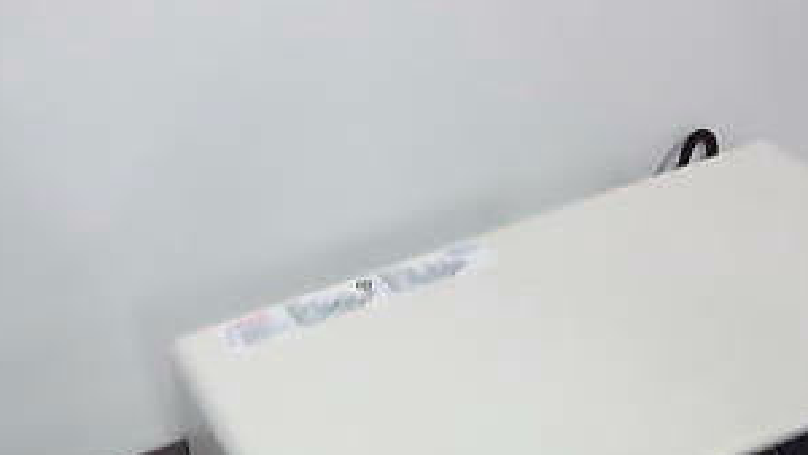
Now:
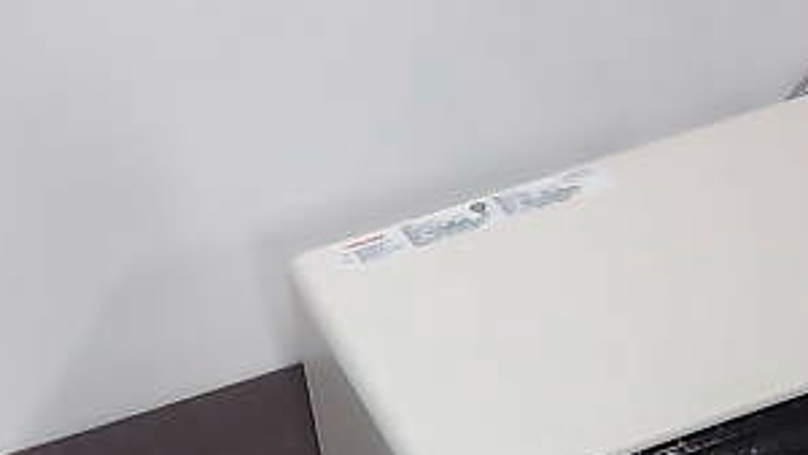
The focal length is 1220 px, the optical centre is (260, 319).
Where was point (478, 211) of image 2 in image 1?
[363, 289]
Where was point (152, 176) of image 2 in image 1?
[28, 251]
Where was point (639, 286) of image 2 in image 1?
[526, 366]
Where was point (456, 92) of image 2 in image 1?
[338, 163]
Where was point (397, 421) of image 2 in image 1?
out of view
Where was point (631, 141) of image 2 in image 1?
[512, 208]
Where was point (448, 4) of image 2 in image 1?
[328, 75]
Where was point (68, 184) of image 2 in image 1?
out of view
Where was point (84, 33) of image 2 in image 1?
out of view
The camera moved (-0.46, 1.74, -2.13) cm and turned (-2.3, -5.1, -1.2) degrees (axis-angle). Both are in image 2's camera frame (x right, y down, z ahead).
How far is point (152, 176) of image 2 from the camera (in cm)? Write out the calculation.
Match in image 1: (28, 251)
Lens distortion: small
With the camera's turn undone = (28, 251) rotated by (2.3, 5.1, 1.2) degrees = (140, 199)
Parallax in y = 199 - 176 = 23 px
Pixels from centre = 199 - 319 = -120 px
Depth = (focal length × move down - pixels from centre × move ahead) / parallax = (1220 × 1.74 - (-120) × (-2.13)) / 23 = (2122.8 - 255.6) / 23 = 1867.2 / 23 = 81.2 cm
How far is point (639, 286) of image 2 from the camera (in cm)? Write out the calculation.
Match in image 1: (526, 366)
Lens distortion: small
With the camera's turn undone = (526, 366) rotated by (2.3, 5.1, 1.2) degrees = (641, 324)
Parallax in y = 324 - 286 = 38 px
Pixels from centre = 324 - 319 = 5 px
Depth = (focal length × move down - pixels from centre × move ahead) / parallax = (1220 × 1.74 - 5 × (-2.13)) / 38 = (2122.8 - (-10.65)) / 38 = 2133.45 / 38 = 56.1 cm
